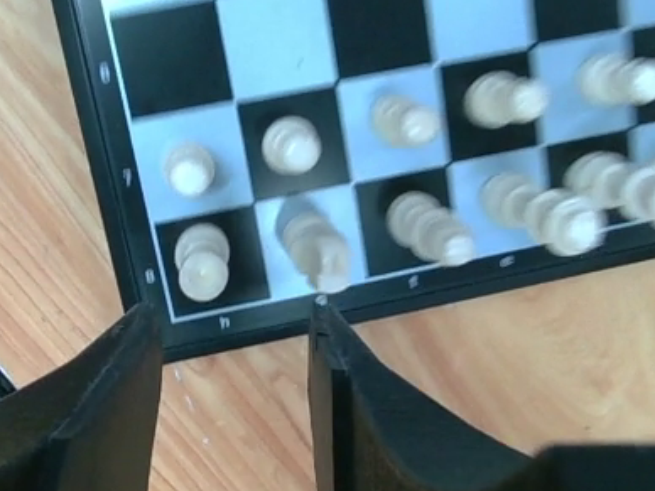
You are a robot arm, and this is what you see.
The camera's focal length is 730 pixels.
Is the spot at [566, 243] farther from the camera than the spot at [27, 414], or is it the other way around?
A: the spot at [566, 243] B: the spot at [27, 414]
A
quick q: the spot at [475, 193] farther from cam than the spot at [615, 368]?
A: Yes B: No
B
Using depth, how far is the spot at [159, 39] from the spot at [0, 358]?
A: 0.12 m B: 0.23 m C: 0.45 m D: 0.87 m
A
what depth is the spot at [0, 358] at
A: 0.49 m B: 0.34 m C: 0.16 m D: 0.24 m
D
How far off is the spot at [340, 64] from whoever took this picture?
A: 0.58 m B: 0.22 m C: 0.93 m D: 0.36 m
B
